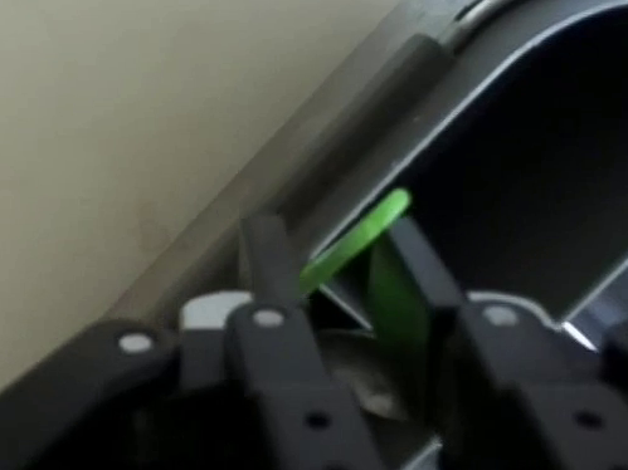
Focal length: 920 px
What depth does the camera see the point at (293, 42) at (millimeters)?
344 millimeters
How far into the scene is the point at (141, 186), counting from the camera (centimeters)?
35 centimeters
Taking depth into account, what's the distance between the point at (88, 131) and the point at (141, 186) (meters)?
0.03 meters
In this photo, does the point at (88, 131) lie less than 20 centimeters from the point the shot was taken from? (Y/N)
N
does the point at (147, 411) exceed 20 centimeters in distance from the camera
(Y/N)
N
